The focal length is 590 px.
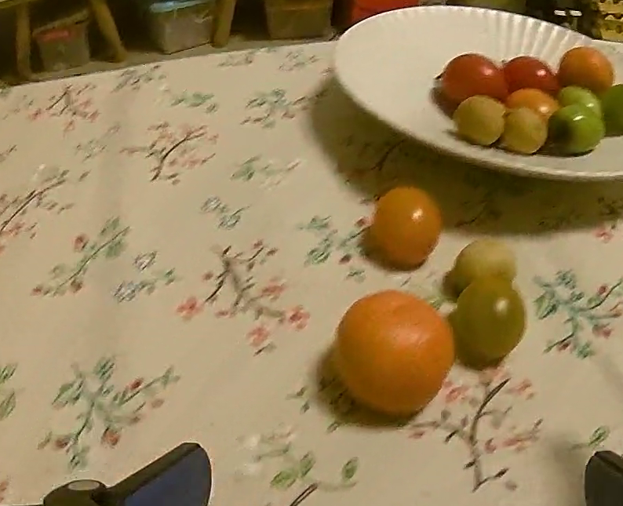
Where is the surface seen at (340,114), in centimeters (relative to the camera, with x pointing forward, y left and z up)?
(33.9, -1.6, 8.2)

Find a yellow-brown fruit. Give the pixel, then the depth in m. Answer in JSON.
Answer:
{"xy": [481, 262], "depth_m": 0.228}

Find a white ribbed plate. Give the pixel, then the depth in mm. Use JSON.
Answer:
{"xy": [400, 51], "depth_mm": 354}

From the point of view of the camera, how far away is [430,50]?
0.365 m

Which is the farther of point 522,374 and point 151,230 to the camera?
point 151,230

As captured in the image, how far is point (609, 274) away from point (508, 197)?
6.6 centimetres

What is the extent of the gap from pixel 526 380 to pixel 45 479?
0.595 ft

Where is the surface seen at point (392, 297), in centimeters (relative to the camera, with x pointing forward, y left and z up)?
(19.5, -2.7, -1.5)

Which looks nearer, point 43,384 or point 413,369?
point 413,369

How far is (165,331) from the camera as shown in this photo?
0.740 feet

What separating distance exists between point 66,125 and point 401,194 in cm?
22.2

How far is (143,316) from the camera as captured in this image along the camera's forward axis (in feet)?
0.756

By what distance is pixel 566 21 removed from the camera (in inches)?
47.63

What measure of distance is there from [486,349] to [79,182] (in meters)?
0.222

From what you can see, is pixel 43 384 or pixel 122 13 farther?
pixel 122 13

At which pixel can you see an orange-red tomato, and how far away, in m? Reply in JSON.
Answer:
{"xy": [405, 226], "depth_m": 0.243}

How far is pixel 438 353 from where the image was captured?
18.8 cm

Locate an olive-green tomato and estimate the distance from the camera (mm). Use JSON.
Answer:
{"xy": [489, 319], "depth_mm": 207}

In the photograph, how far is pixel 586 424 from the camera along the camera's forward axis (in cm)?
19.1

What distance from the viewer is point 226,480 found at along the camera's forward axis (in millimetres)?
181

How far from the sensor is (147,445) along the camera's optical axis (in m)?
0.190
